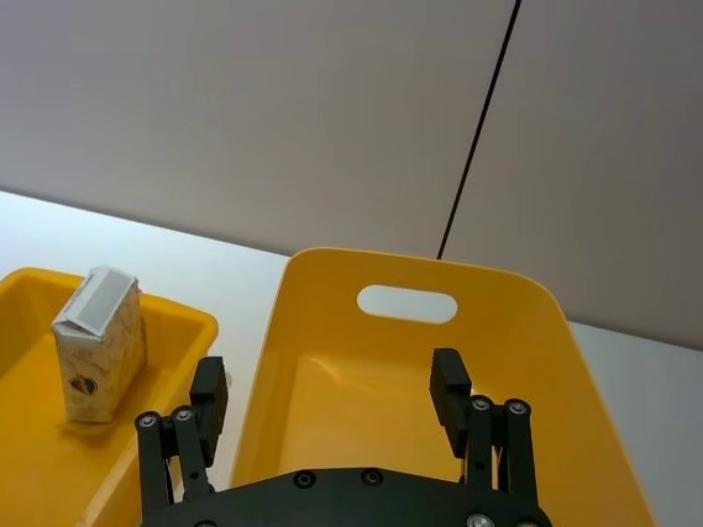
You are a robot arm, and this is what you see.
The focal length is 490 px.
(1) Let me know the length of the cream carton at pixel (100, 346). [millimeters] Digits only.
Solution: 115
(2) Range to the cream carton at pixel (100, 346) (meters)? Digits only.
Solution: 0.307
